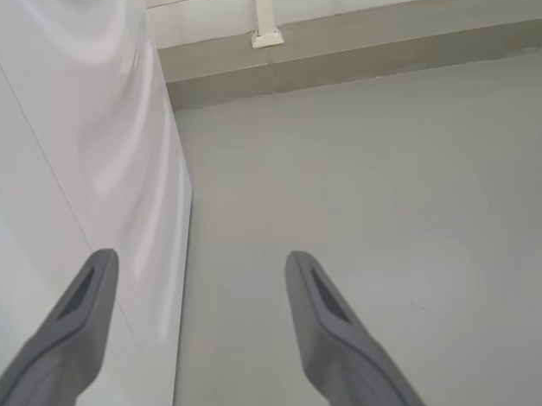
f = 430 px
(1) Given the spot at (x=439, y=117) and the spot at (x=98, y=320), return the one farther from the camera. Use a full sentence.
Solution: Measured from the camera, the farther of the spot at (x=439, y=117) and the spot at (x=98, y=320) is the spot at (x=439, y=117).
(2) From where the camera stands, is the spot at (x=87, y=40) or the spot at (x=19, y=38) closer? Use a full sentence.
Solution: Of the spot at (x=87, y=40) and the spot at (x=19, y=38), the camera is closer to the spot at (x=19, y=38).
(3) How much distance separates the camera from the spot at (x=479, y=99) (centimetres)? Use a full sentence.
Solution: The spot at (x=479, y=99) has a depth from the camera of 89.6 centimeters.
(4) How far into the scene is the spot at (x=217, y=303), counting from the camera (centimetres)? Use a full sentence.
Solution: The camera sees the spot at (x=217, y=303) at a depth of 55.6 centimeters.
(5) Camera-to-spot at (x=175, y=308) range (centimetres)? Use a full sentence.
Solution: The range from the camera to the spot at (x=175, y=308) is 50.3 centimeters.
